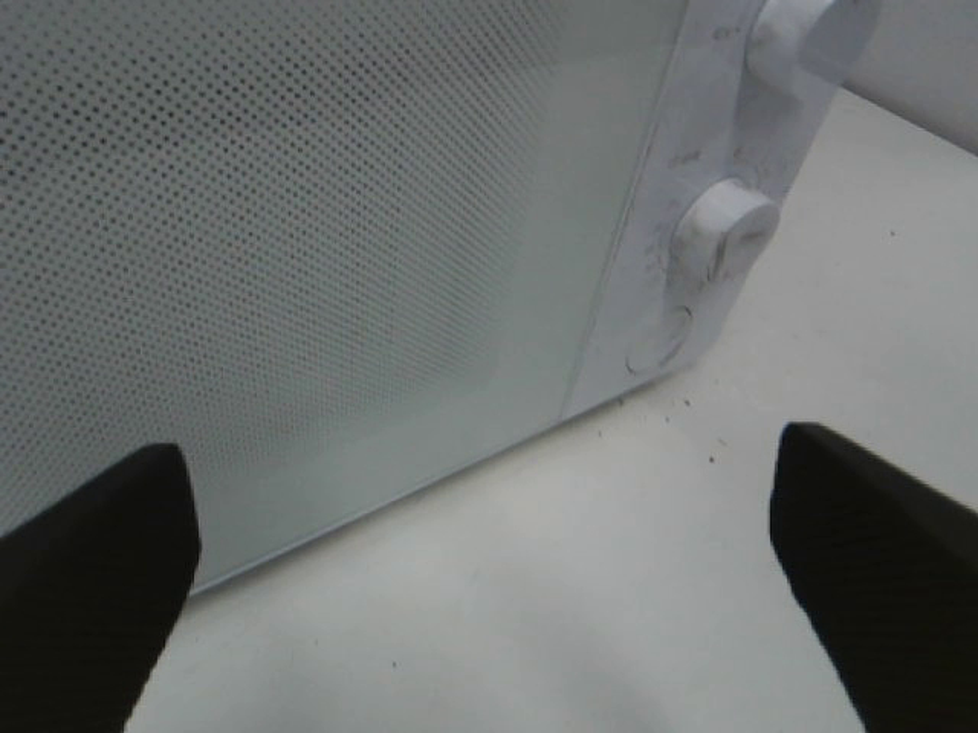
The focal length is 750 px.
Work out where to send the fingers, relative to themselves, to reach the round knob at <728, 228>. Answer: right 8.5 centimeters, then up 1.4 centimeters, then forward 15.2 centimeters
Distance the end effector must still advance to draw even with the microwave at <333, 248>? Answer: 8.1 centimeters
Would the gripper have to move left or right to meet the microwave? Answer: left
